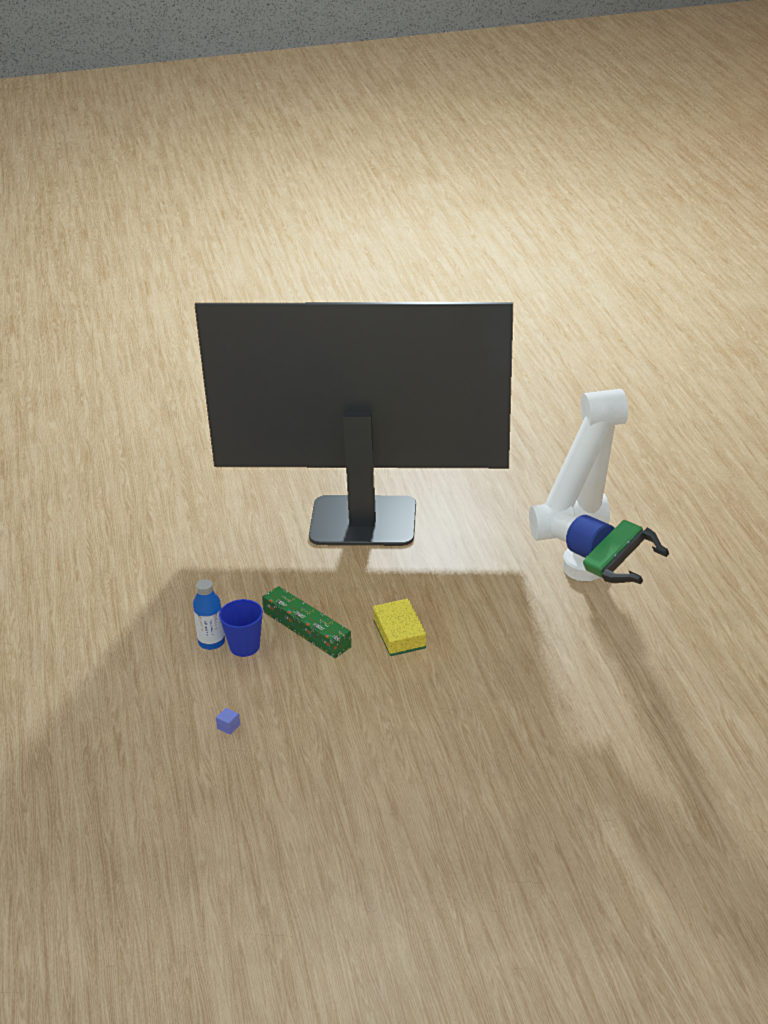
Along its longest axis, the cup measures 0.11 m.
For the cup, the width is 0.07 m.
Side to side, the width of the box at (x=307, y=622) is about 0.06 m.
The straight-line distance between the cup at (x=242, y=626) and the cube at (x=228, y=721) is 0.20 m.
